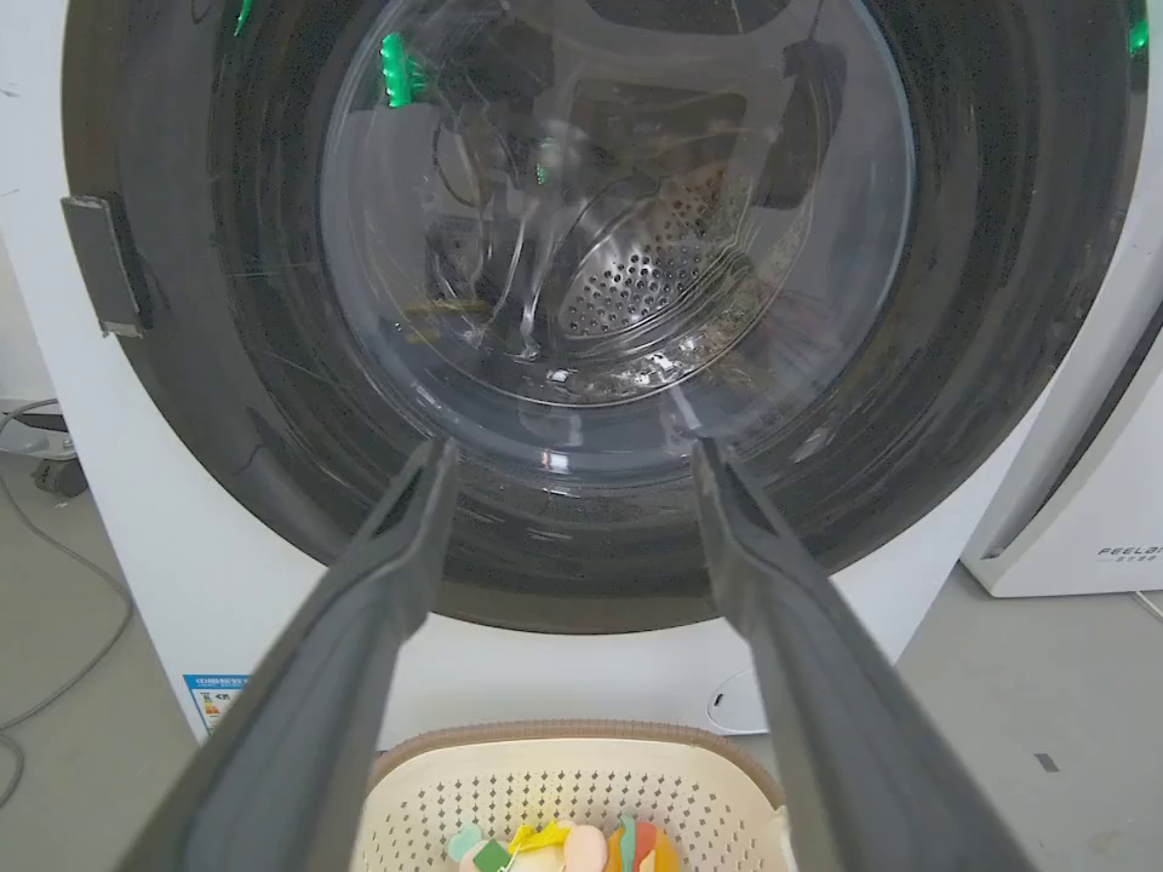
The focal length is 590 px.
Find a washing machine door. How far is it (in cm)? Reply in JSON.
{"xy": [217, 365], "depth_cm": 28.7}
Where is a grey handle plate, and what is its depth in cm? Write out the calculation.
Pixel: (103, 265)
Edges: (83, 196), (127, 337)
Size in the image = √((127 - 83)² + (337 - 196)²) = 148 px
Real size ≈ 6.1 cm
Distance from the camera = focal length · real size / size in the image = 590 · 6.1 / 148 = 24.3 cm
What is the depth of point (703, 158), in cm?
32.1
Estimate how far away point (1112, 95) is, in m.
0.24
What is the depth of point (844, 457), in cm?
35.5
